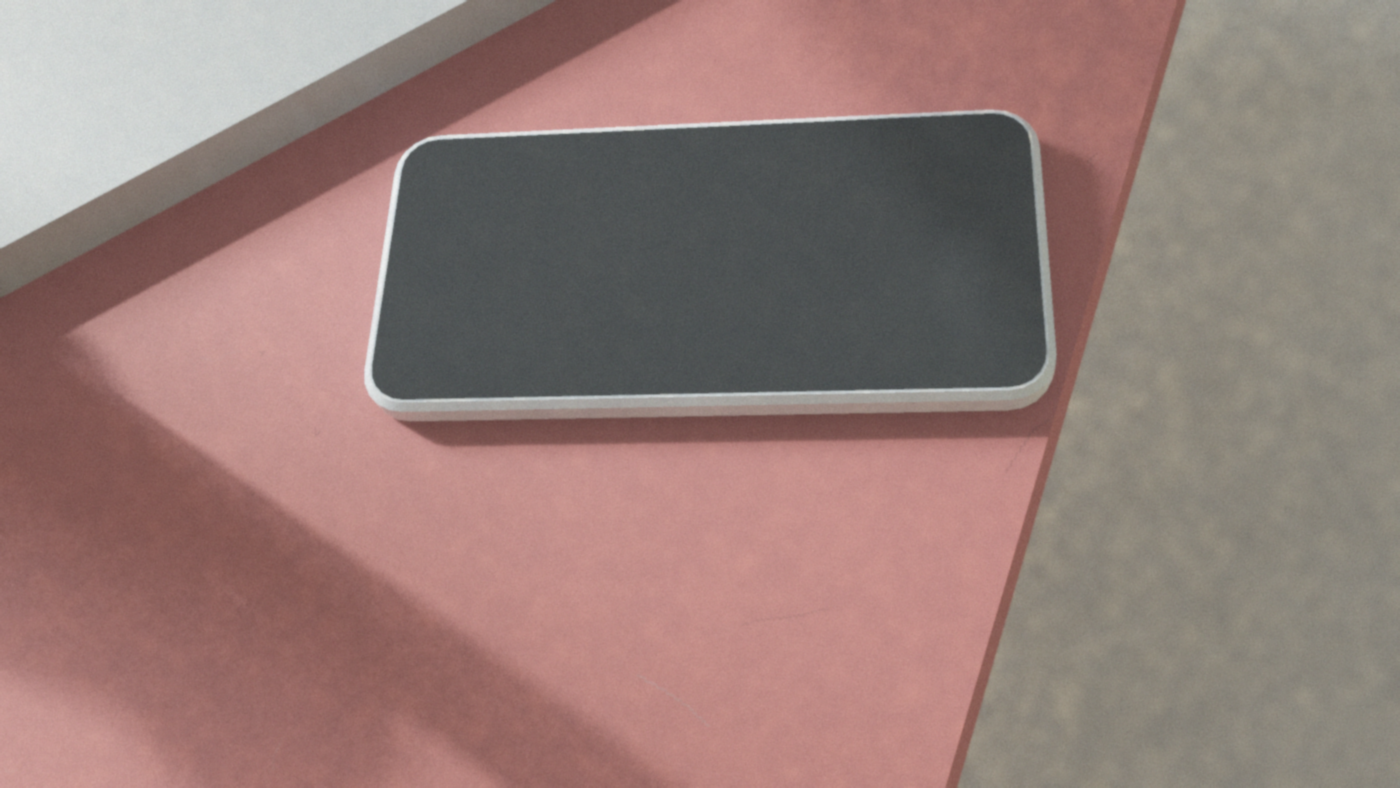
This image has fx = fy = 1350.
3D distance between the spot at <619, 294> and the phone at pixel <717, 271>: 2.1 centimeters
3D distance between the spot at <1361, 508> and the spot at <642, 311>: 96.4 centimeters
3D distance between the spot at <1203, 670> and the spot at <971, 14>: 85.0 centimeters
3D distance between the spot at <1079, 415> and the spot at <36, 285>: 95.0 centimeters
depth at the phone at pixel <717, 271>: 28.3 centimeters
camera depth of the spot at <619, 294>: 28.4 centimeters
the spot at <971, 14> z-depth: 31.2 centimeters
